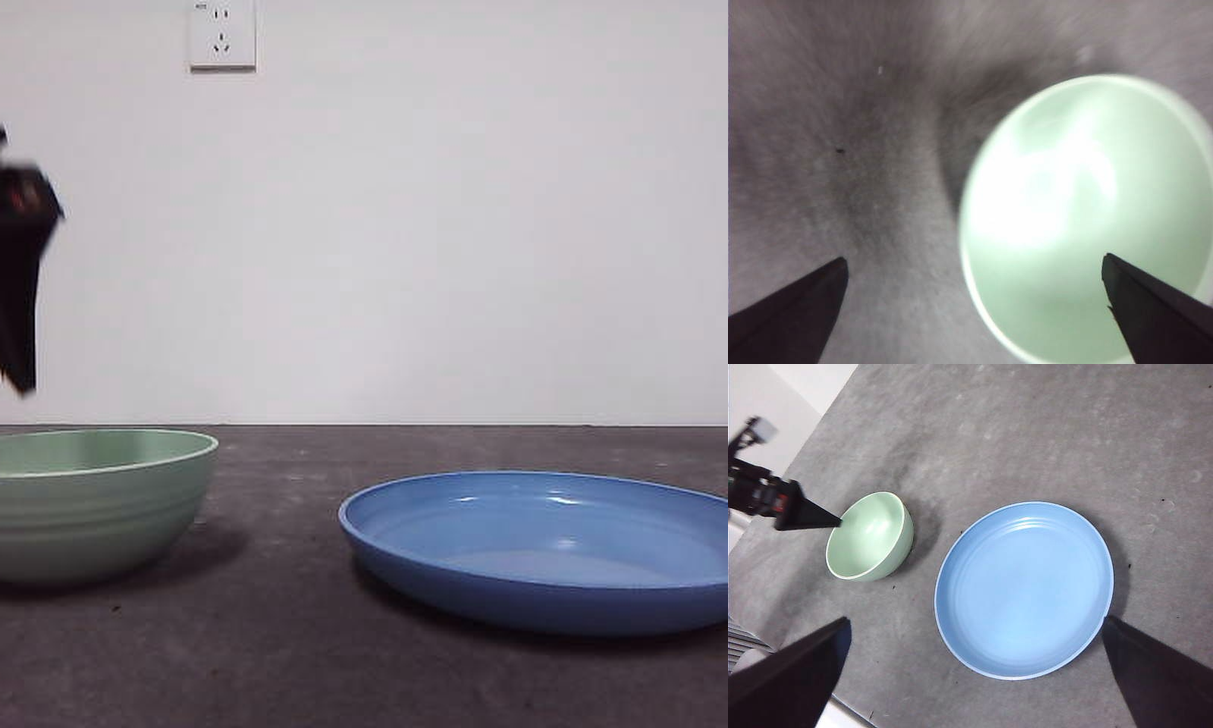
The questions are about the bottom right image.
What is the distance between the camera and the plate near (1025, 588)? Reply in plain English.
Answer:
The camera is 37.7 cm from the plate near (1025, 588).
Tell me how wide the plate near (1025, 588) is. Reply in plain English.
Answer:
Around 19.0 cm, I'd say.
